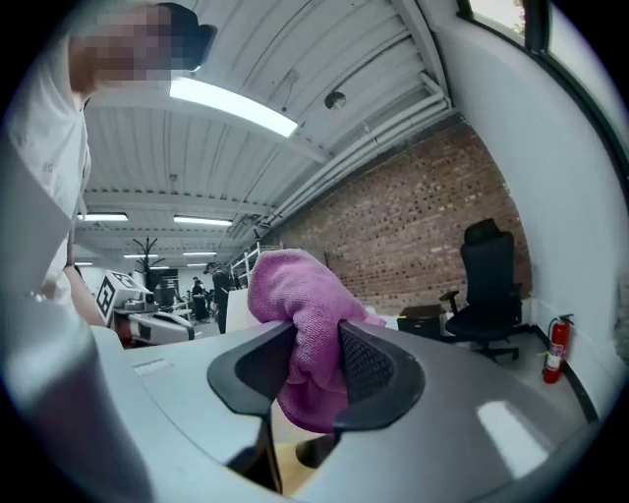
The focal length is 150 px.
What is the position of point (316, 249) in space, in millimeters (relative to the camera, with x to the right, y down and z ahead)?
(1, 18, 2714)

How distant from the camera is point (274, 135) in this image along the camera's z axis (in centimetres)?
144.1

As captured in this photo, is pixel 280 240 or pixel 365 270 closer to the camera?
pixel 365 270

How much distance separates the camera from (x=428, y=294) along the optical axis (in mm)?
1437

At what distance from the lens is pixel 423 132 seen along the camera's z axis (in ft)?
4.431

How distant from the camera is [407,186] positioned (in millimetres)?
1588

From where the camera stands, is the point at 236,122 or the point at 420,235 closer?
the point at 236,122

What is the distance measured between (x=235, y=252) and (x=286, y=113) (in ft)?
15.384

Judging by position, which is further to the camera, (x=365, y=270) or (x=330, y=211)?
(x=330, y=211)

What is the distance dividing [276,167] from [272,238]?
207.2cm

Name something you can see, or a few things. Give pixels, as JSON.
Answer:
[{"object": "cloth", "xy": [305, 323]}]

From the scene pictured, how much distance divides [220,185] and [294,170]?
1341 mm

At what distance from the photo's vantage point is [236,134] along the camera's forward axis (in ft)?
4.693

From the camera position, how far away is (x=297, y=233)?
10.305 ft

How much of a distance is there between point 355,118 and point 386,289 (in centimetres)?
228.8

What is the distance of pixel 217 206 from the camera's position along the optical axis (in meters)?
2.569

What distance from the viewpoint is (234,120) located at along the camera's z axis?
3.671 feet

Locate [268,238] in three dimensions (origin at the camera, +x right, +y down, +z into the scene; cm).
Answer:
(-137.1, -28.0, 411.3)
